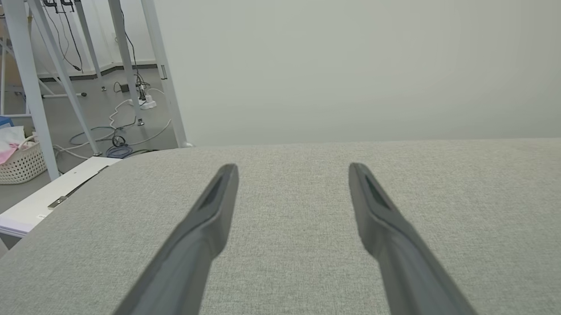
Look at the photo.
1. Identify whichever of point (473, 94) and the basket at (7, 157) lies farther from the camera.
The basket at (7, 157).
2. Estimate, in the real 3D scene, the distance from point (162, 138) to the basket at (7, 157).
62.3cm.
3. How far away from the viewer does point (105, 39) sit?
263.7cm.
